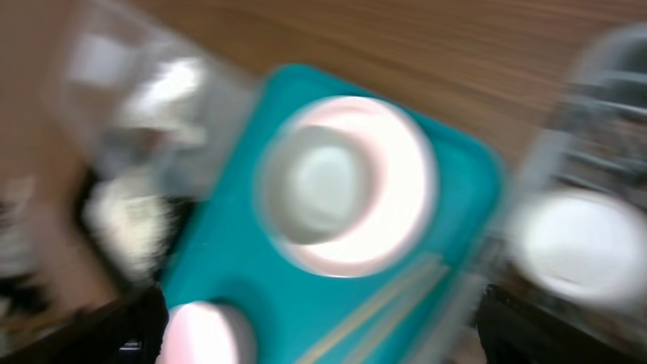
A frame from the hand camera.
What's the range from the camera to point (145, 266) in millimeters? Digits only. 501
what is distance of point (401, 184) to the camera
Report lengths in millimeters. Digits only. 302
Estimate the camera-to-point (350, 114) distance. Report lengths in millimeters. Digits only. 346
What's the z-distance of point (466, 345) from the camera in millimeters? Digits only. 272
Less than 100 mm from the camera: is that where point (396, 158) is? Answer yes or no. no
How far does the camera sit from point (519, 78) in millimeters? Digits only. 285
